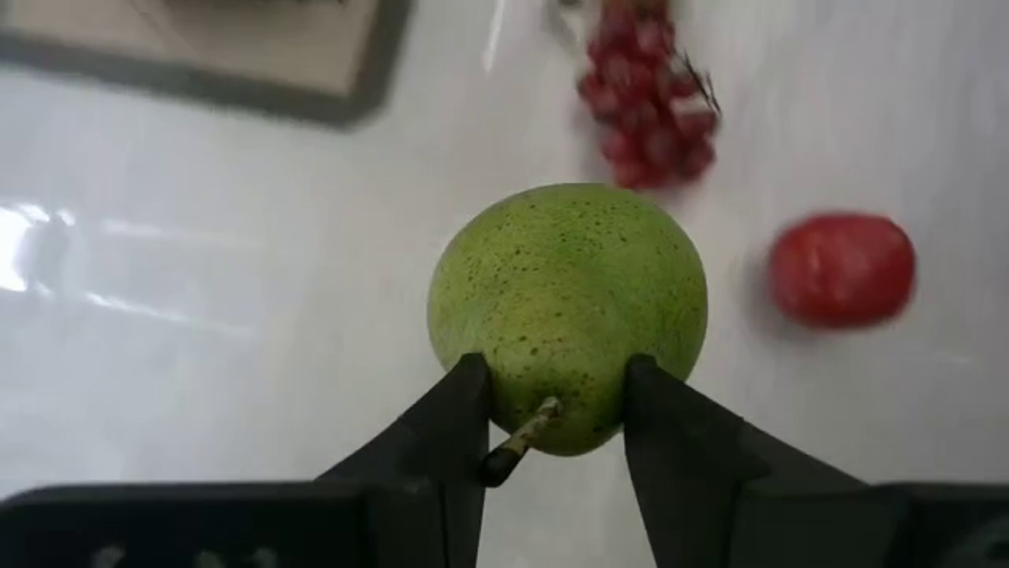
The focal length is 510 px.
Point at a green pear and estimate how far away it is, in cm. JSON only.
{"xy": [568, 300], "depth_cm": 10.8}
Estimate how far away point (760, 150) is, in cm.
30.7
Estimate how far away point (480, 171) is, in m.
0.308
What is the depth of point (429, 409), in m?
0.078
